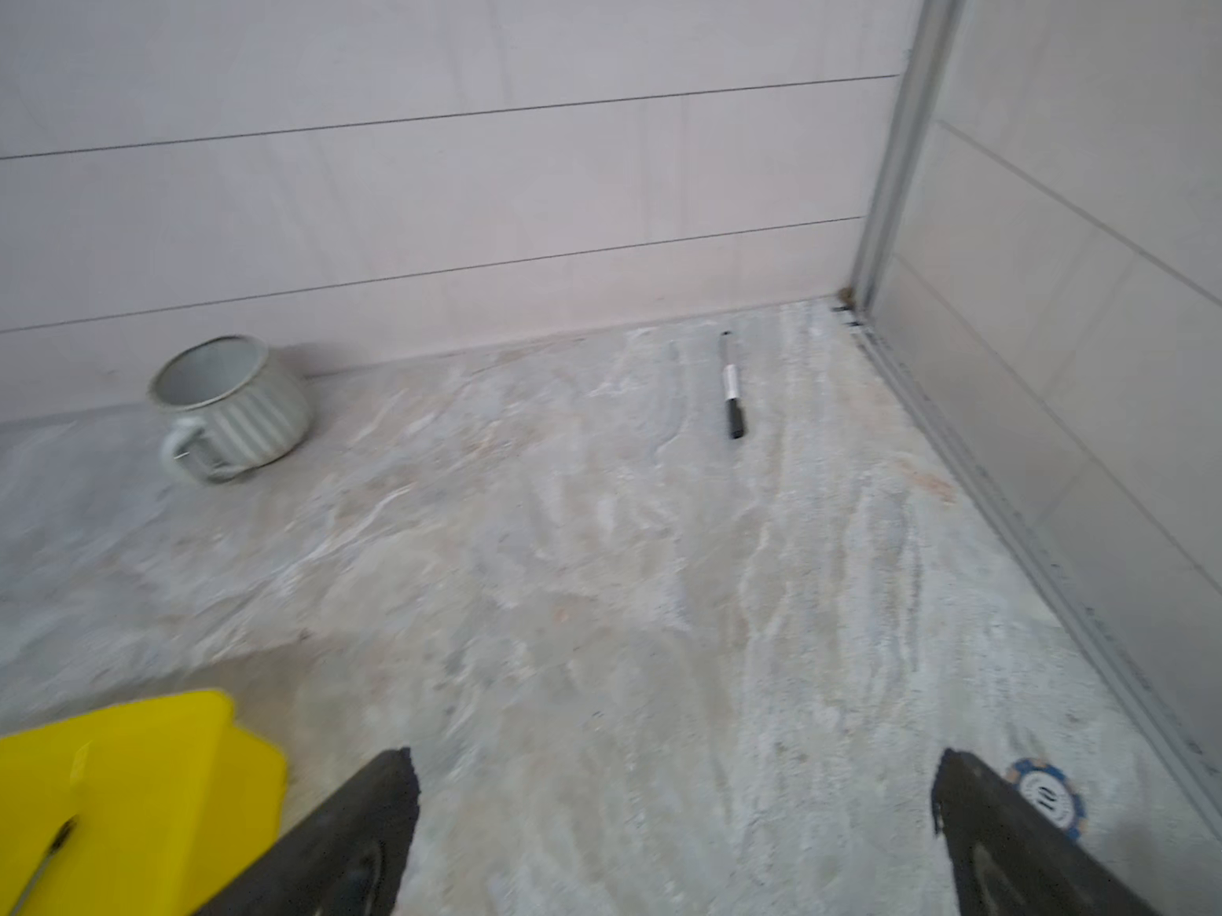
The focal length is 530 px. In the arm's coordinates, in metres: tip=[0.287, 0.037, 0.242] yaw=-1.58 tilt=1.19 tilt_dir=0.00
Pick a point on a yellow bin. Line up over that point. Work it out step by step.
Yellow bin: pixel (166, 783)
Where the gripper would land: (684, 899)
Offset right in the picture ~ -0.256 m
Offset up in the picture ~ 0.043 m
Picture right, in the arm's axes = (cos(yaw), sin(yaw)) = (cos(-1.58), sin(-1.58)) = (-0.009, -1.000)
Picture up, in the arm's axes = (-sin(yaw), cos(yaw)) = (1.000, -0.009)
Move = offset right * picture right + offset up * picture up = -0.256 * (-0.009, -1.000) + 0.043 * (1.000, -0.009) = (0.045, 0.256) m
Goal = tip + move = (0.287, 0.037) + (0.045, 0.256) = (0.332, 0.293) m
Length of the move = sqrt(0.045**2 + 0.256**2) = 0.260 m
Already lined up (within 0.02 m)? 0.260 >= 0.02, so no
